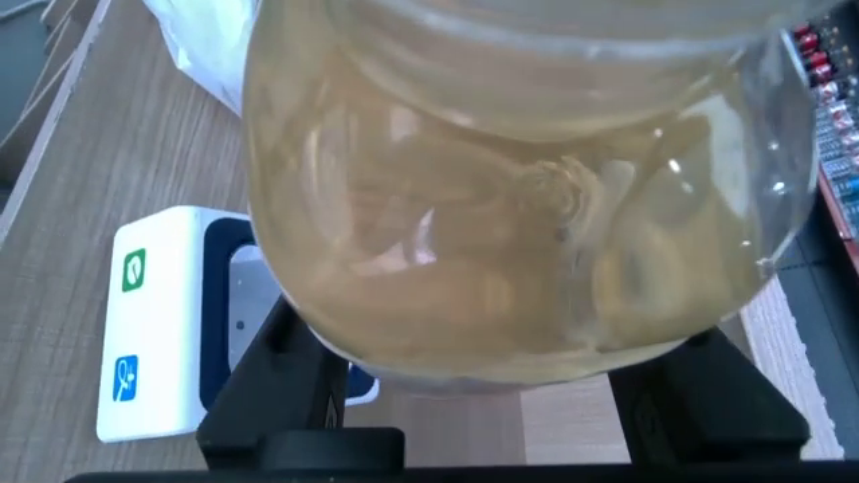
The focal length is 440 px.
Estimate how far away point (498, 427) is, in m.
0.425
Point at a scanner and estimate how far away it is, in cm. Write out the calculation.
Position in the image: (168, 329)
Edges: (181, 434), (202, 208)
Apparent size = sqrt((202 - 181)^2 + (434 - 208)^2) = 227 px
Actual size ≈ 9.2 cm
Depth = focal length * actual size / apparent size = 440 * 9.2 / 227 = 17.8 cm
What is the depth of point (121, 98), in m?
0.232
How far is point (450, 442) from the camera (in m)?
0.362
